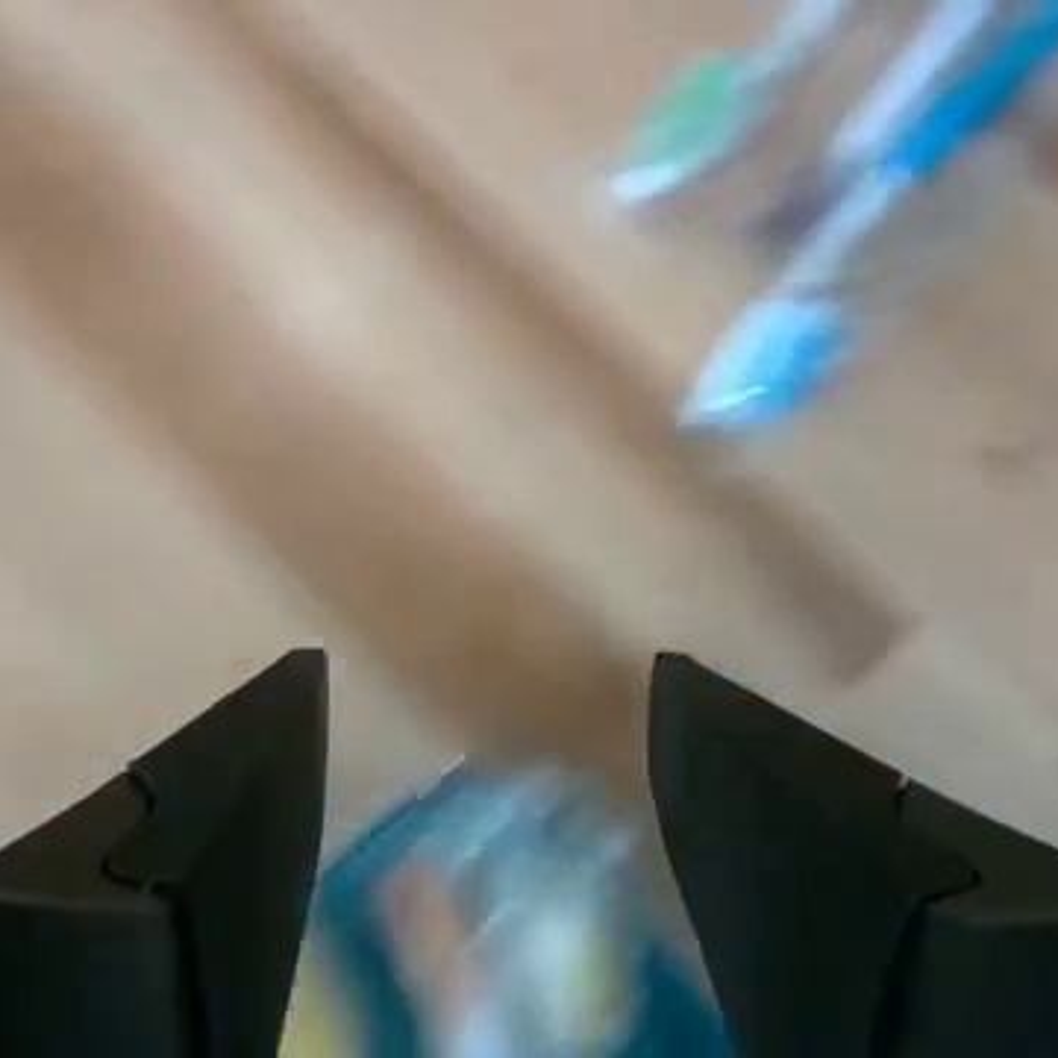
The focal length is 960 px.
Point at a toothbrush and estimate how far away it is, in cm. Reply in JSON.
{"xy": [715, 107], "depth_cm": 20.6}
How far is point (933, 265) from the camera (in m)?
0.20
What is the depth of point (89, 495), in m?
0.21
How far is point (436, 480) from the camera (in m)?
0.20
